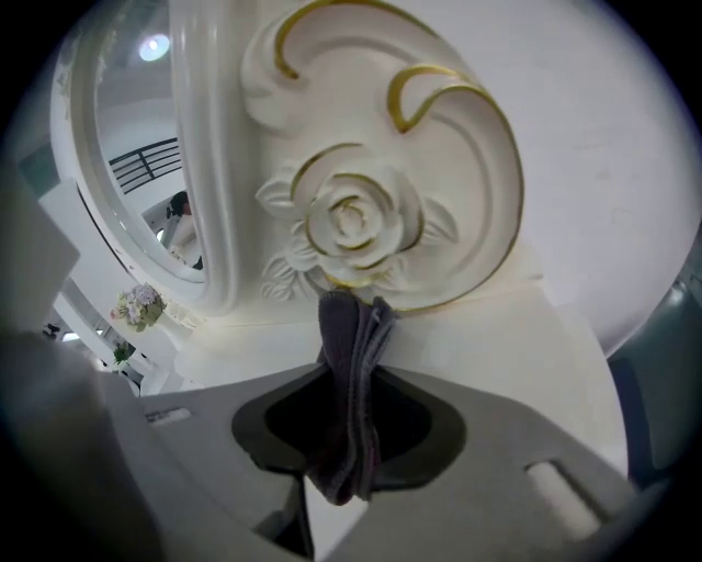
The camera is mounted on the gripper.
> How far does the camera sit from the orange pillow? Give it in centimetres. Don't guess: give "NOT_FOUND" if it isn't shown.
NOT_FOUND
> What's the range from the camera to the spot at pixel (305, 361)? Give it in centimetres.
15.5 cm
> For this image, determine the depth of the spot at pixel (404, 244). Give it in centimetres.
7.5 cm
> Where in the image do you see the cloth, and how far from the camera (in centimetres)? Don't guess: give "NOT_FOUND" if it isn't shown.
(349, 328), 10.1 cm
